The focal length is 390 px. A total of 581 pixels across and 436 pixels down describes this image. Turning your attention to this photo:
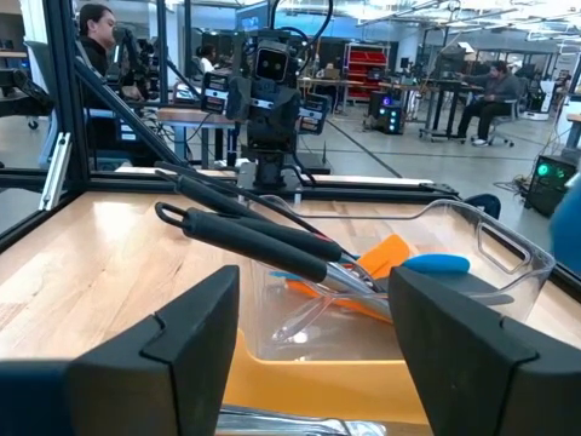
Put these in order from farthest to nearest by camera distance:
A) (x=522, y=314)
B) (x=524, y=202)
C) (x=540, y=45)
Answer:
(x=540, y=45), (x=524, y=202), (x=522, y=314)

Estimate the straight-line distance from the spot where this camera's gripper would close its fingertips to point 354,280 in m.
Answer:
0.203

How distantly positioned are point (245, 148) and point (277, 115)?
8.61 inches

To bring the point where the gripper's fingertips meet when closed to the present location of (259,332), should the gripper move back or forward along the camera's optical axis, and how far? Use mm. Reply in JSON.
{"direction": "forward", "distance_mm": 267}

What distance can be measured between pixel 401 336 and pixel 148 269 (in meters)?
0.425

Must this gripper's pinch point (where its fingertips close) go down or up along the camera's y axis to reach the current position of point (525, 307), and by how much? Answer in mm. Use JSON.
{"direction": "down", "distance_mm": 57}

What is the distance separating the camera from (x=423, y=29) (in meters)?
4.676

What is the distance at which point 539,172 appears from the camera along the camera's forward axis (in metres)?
3.370

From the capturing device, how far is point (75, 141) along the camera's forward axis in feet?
2.251

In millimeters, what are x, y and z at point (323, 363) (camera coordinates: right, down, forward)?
(23, 100, 271)

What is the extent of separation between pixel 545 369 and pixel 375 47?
525.9 centimetres

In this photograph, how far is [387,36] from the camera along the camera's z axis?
4733 mm

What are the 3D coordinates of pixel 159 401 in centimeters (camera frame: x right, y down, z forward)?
(-1.8, 2.5, 5.3)

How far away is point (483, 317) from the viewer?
0.075 meters

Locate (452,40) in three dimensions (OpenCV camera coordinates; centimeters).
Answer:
(190.7, -209.7, 464.5)

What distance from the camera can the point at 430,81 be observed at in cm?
475.7

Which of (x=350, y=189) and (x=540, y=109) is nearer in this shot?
(x=350, y=189)

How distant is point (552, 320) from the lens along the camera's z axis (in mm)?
427

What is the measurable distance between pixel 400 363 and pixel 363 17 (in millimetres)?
5081

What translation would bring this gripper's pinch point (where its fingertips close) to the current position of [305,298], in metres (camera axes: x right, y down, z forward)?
(0.008, 0.071, 0.327)

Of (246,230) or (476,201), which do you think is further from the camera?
(476,201)

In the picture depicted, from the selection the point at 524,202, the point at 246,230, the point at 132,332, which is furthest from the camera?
the point at 524,202

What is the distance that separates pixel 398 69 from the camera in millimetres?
4859

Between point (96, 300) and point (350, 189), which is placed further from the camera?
point (350, 189)

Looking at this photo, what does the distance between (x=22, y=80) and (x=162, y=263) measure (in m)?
0.517

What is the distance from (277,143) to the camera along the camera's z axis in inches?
28.43

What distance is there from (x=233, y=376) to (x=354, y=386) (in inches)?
3.36
